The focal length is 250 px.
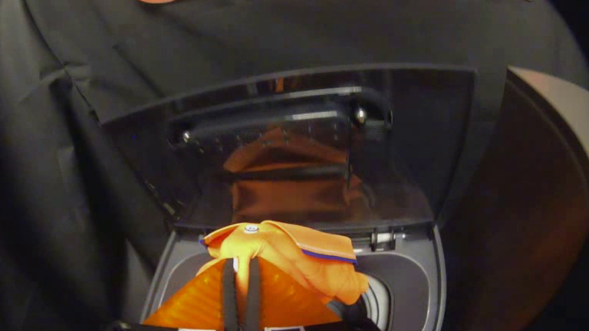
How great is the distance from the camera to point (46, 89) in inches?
14.64

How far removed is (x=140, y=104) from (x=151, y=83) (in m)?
0.09

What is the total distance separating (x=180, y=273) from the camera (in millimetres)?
316

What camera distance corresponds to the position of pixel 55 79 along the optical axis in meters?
0.40

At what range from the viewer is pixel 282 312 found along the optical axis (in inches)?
3.64

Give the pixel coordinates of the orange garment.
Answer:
[281, 260]

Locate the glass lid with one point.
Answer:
(296,145)

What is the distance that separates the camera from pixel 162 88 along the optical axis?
59.4 cm

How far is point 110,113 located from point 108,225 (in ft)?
1.37

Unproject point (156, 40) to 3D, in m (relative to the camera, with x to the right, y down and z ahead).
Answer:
(-0.332, -0.371, 0.477)

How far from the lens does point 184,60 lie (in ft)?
1.73

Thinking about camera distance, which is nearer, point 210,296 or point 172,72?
point 210,296

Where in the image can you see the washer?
[419, 283]

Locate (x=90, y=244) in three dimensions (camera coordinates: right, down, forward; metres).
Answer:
(-0.579, 0.286, 0.502)

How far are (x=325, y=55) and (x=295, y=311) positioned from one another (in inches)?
21.34

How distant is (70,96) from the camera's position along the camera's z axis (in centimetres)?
45.3

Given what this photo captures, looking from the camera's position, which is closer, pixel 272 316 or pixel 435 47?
pixel 272 316

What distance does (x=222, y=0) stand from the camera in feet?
1.32

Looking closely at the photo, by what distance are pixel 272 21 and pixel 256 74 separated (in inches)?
6.31
